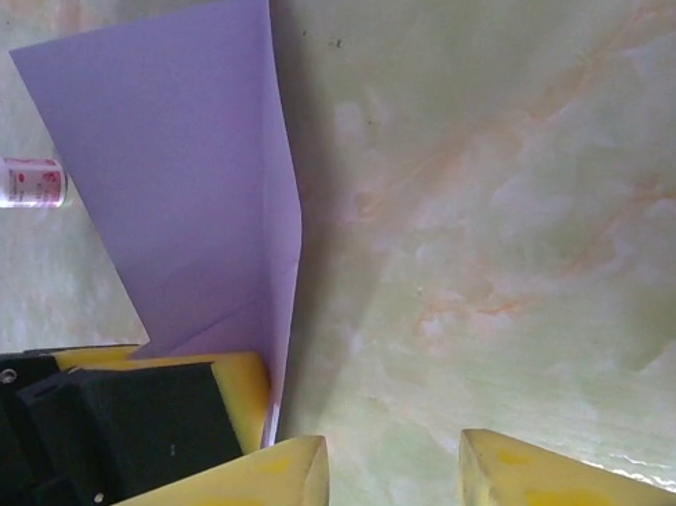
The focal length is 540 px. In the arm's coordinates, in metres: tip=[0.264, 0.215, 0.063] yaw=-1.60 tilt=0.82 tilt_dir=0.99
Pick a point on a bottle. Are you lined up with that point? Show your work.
Bottle: pixel (29, 183)
Where the gripper would land if lowered straight down: (535, 387)
Offset right in the picture ~ -0.297 m
Offset up in the picture ~ 0.071 m
Picture right, in the arm's axes = (cos(yaw), sin(yaw)) = (cos(-1.60), sin(-1.60)) = (-0.029, -1.000)
Picture up, in the arm's axes = (-sin(yaw), cos(yaw)) = (1.000, -0.029)
Move = offset right * picture right + offset up * picture up = -0.297 * (-0.029, -1.000) + 0.071 * (1.000, -0.029) = (0.080, 0.295) m
Target = tip + move = (0.264, 0.215) + (0.080, 0.295) = (0.344, 0.510) m
Distance to move = sqrt(0.080**2 + 0.295**2) = 0.306 m
Lined up (within 0.02 m)? 0.306 >= 0.02, so no
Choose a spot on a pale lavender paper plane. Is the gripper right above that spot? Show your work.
Pale lavender paper plane: pixel (208, 145)
Where the gripper would land if lowered straight down: (535, 387)
Offset right in the picture ~ -0.111 m
Offset up in the picture ~ 0.071 m
Picture right, in the arm's axes = (cos(yaw), sin(yaw)) = (cos(-1.60), sin(-1.60)) = (-0.029, -1.000)
Picture up, in the arm's axes = (-sin(yaw), cos(yaw)) = (1.000, -0.029)
Move = offset right * picture right + offset up * picture up = -0.111 * (-0.029, -1.000) + 0.071 * (1.000, -0.029) = (0.074, 0.109) m
Target = tip + move = (0.264, 0.215) + (0.074, 0.109) = (0.338, 0.324) m
Distance to move = sqrt(0.074**2 + 0.109**2) = 0.132 m
Lined up (within 0.02 m)? 0.132 >= 0.02, so no
